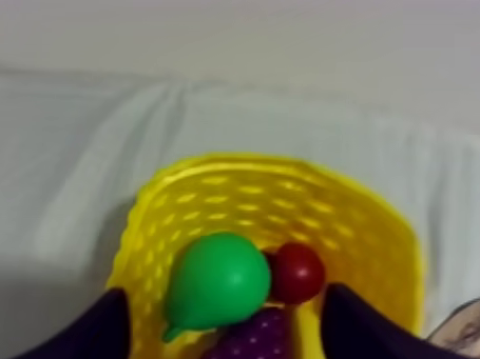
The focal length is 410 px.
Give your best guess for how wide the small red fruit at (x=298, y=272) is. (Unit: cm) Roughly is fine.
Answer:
4 centimetres.
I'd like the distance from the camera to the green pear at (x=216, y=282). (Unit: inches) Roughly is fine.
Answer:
11 inches.
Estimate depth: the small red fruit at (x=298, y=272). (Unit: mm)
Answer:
310 millimetres.
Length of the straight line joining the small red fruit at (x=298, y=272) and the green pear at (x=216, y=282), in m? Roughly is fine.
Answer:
0.07 metres.
